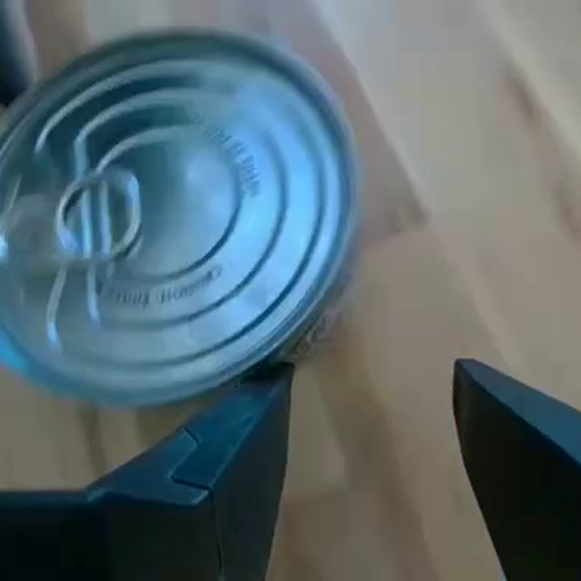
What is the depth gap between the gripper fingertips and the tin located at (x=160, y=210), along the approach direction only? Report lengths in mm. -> approx. 15 mm
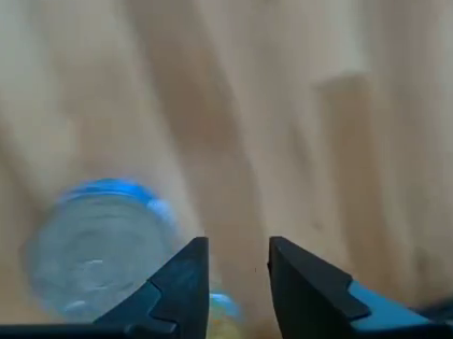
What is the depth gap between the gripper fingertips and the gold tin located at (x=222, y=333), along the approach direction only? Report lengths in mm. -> approx. 90 mm
